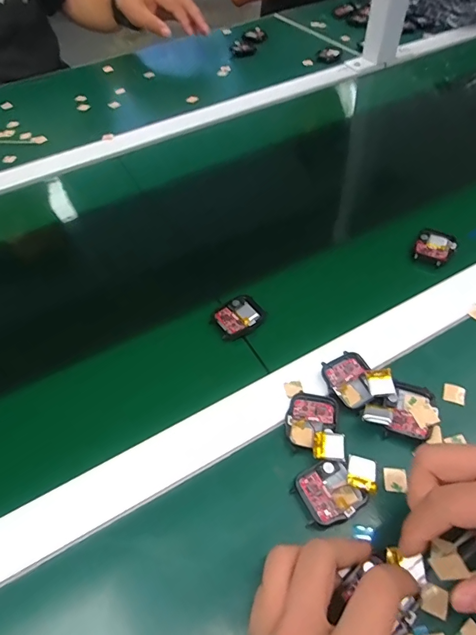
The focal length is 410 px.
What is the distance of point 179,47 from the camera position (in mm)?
797

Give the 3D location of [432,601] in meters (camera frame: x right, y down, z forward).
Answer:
(0.117, 0.171, 0.246)

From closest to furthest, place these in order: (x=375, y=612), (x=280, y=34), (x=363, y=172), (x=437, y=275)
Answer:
(x=375, y=612) → (x=437, y=275) → (x=280, y=34) → (x=363, y=172)

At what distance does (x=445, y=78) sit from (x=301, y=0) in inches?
21.94

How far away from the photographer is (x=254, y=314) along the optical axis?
37.6cm

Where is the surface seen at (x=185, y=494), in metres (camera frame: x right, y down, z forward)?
(-0.122, 0.408, 0.941)

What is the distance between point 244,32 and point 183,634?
121.2 centimetres

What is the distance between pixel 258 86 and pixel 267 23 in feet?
0.772

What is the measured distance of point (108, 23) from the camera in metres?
0.829

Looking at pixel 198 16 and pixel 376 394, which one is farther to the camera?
pixel 198 16

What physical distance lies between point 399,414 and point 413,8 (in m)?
0.896

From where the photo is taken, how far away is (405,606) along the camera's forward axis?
237mm

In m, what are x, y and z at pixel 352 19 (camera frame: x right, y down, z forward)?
(0.233, -0.605, 0.827)

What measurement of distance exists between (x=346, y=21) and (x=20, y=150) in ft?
2.255

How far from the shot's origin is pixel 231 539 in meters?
0.937

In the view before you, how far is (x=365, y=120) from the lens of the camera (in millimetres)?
807

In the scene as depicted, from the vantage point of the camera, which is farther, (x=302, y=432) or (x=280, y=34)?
(x=280, y=34)

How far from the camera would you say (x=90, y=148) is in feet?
1.897

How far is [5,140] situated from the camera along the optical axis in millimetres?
596

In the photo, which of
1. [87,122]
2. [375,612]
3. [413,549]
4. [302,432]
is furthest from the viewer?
[87,122]

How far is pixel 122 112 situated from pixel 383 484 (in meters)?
0.652

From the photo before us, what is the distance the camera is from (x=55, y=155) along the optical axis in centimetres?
56.1

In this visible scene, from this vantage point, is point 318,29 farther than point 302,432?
Yes
